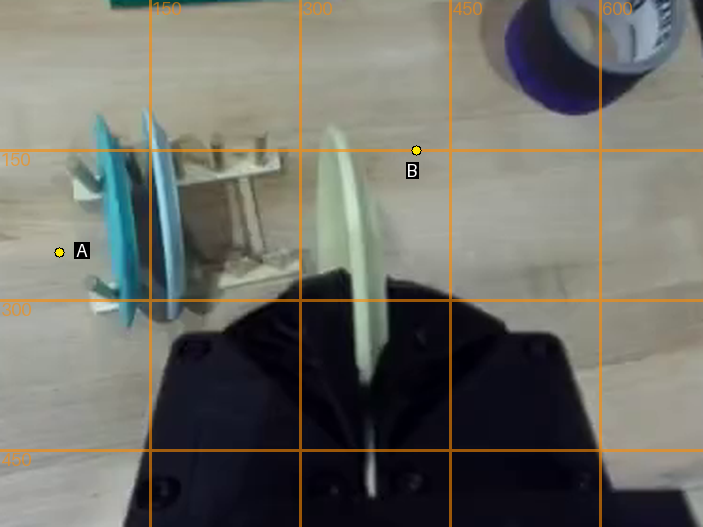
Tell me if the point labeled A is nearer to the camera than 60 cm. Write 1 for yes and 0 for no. 1
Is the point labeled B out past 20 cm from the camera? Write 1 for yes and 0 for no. 1
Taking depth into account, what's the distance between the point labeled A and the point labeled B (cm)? 24.0 cm
